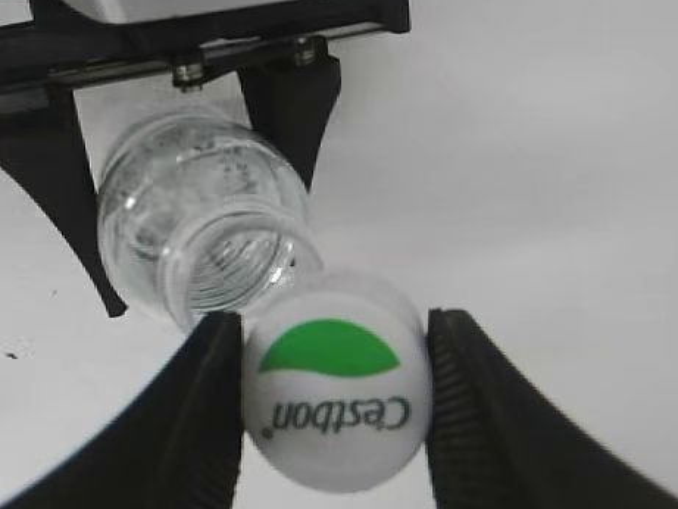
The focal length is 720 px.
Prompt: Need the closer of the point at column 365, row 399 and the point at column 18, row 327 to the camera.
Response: the point at column 365, row 399

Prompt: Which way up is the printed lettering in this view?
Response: The lettering appears upside down.

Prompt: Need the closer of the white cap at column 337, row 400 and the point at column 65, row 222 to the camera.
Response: the white cap at column 337, row 400

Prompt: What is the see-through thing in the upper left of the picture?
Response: It is a clear plastic bottle.

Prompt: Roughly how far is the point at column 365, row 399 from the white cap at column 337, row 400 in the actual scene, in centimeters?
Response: 0.4 cm

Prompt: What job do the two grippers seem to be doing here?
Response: Capping or uncapping a bottle.

